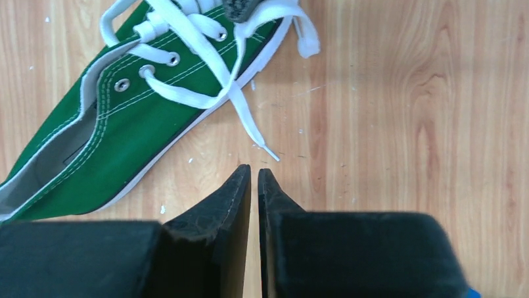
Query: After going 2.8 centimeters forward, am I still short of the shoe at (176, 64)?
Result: yes
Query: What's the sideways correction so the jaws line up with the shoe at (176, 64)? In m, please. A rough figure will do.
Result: 0.05 meters to the left
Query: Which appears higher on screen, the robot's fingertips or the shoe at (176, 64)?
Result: the shoe at (176, 64)
